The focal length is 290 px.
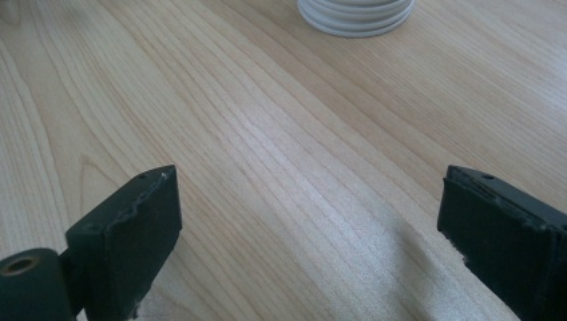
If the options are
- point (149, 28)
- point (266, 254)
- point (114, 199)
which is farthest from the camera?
point (149, 28)

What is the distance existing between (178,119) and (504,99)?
164 mm

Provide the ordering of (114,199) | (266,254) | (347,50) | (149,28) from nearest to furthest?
(114,199) → (266,254) → (347,50) → (149,28)

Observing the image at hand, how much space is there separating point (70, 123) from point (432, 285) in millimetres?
186

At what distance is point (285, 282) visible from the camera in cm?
10.8

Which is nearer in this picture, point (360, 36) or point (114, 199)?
point (114, 199)

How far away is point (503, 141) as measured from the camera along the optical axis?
5.16 inches

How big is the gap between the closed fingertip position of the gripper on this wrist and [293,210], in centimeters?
1.6

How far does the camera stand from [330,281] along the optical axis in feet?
0.352

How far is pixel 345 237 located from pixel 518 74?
5.06 inches

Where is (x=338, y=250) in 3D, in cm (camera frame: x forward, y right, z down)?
(11.3, 2.2, 3.5)

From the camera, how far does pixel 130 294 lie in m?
0.065

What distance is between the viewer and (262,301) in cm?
10.5

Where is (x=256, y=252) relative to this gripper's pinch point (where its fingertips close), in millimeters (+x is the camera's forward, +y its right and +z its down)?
(2, -19, 28)

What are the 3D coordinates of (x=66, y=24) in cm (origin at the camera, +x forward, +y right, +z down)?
(19.6, -14.7, -9.3)

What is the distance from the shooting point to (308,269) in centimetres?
11.0

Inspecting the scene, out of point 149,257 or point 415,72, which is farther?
point 415,72

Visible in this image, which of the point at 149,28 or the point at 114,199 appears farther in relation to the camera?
the point at 149,28

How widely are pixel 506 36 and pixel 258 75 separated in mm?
143

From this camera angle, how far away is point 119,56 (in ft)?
0.579

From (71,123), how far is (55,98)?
0.081ft

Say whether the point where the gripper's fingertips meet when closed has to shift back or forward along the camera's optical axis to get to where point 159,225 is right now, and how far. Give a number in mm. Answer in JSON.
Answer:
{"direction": "back", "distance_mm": 33}

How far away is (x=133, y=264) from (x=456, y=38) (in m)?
0.193

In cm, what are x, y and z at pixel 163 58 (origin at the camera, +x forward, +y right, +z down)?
(17.3, -7.1, -6.2)

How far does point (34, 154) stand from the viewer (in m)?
0.145

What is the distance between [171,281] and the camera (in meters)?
0.111

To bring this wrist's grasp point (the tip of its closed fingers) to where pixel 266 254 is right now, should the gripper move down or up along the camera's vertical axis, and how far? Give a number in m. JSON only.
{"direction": "down", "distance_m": 0.028}
